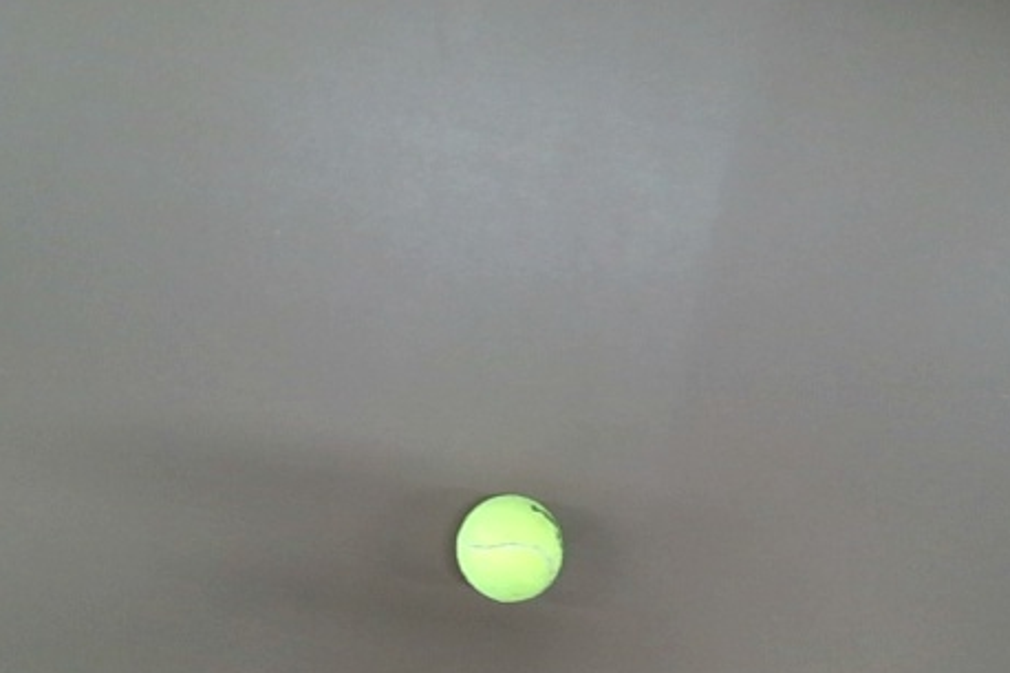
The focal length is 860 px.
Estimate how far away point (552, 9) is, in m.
0.523
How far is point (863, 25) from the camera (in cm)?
53.1
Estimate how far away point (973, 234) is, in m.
0.552
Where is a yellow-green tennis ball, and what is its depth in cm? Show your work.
Position in the image: (508, 537)
Edge pixels: (509, 495), (509, 601)
Size in the image = 601 - 495 = 106 px
Physical size ≈ 6.6 cm
Depth = focal length * physical size / size in the image = 860 * 6.6 / 106 = 53.5 cm
